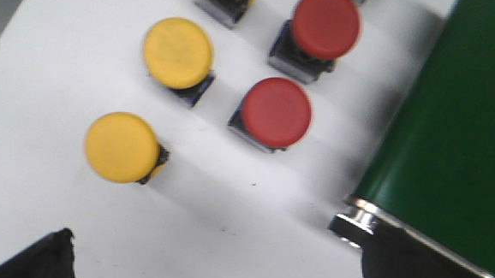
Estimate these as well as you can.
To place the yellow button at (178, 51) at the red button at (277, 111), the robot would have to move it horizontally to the right in the image.
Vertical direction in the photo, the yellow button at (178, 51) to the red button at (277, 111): down.
